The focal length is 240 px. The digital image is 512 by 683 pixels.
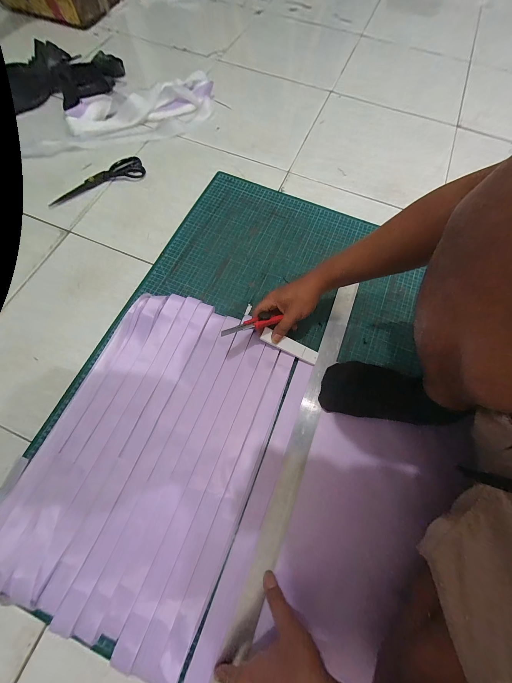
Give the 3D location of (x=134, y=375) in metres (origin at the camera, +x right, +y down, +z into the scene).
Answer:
(-0.218, 0.061, 0.430)

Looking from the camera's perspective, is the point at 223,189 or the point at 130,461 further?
the point at 223,189

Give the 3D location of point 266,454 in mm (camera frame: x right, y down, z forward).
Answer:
(17, 192, 407)

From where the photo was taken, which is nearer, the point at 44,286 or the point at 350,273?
the point at 350,273

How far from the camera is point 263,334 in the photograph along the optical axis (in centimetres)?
43.5

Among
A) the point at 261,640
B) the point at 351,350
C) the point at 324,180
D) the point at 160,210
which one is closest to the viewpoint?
the point at 261,640

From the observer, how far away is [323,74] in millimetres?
990

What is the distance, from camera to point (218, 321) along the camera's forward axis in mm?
470

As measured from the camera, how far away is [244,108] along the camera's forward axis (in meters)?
0.722

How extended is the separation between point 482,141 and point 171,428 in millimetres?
1159

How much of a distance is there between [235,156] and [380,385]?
670mm

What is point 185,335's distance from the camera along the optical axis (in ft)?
1.498

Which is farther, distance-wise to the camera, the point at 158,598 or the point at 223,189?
the point at 223,189

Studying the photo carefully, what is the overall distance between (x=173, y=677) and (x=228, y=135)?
1070mm

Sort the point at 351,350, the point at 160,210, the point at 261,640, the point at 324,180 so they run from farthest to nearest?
the point at 324,180 > the point at 160,210 > the point at 351,350 > the point at 261,640

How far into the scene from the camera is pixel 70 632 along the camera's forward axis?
320 mm

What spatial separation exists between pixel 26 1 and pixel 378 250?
134.6cm

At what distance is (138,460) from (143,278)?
0.358 meters

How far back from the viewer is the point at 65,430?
0.401 meters

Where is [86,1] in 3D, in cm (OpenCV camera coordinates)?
(-53.2, -106.6, 74.8)

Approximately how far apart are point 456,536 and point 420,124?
1.022 metres

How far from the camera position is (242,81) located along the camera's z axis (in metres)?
0.748

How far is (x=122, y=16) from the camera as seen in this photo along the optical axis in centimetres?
81.1
